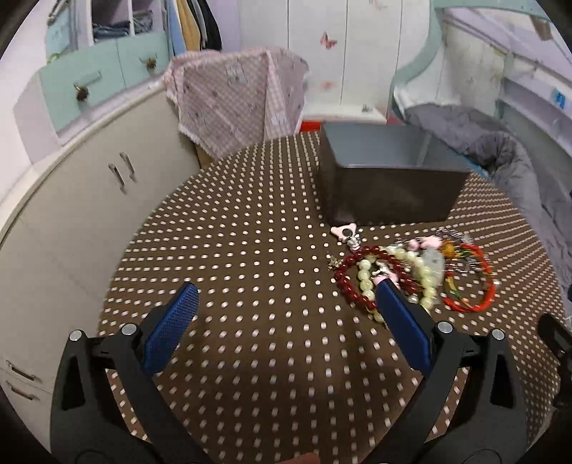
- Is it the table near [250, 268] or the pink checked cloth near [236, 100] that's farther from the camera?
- the pink checked cloth
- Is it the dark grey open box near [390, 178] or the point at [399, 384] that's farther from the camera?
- the dark grey open box near [390, 178]
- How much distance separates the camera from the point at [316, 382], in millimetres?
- 111 mm
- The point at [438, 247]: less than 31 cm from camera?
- yes
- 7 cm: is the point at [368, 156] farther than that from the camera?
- yes
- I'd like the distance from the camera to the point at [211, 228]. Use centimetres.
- 20.6 cm
